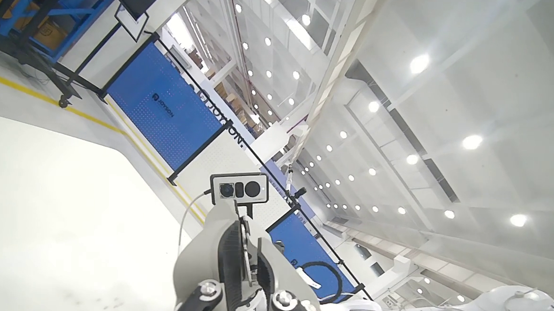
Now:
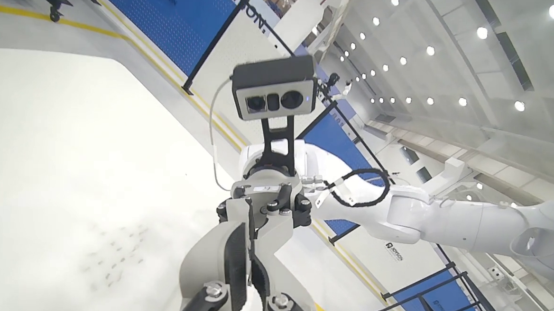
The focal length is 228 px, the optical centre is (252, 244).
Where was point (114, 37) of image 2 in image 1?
[114, 130]
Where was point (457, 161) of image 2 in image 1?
[403, 258]
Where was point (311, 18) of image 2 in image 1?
[279, 141]
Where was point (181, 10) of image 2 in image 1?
[177, 122]
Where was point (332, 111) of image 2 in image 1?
[296, 211]
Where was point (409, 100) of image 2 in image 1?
[358, 207]
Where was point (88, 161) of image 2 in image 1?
[78, 232]
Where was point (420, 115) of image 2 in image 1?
[368, 220]
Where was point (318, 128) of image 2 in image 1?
[284, 224]
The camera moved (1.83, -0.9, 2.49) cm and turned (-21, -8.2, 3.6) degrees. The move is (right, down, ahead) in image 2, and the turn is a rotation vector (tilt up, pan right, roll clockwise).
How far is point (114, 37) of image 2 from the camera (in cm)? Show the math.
Same point in image 1: (114, 130)
Lens distortion: too large to triangulate
Depth by eye ~ 211.1 cm
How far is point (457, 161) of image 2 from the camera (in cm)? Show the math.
Same point in image 1: (403, 258)
Lens distortion: too large to triangulate
Depth by eye ~ 425.5 cm
